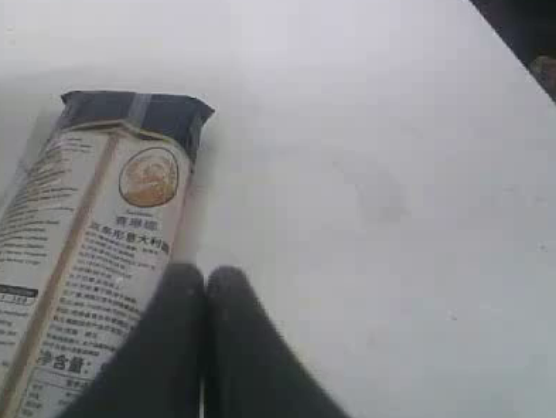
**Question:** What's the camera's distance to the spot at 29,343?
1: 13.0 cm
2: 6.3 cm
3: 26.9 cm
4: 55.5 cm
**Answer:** 3

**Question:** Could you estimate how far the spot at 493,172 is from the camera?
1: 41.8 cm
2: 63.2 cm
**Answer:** 1

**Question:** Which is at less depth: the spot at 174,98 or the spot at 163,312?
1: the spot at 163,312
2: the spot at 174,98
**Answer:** 1

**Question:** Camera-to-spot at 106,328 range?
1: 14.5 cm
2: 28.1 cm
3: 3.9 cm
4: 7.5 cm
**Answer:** 2

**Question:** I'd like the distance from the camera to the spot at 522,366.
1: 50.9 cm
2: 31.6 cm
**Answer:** 2

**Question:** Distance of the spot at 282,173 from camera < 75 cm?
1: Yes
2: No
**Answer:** 1

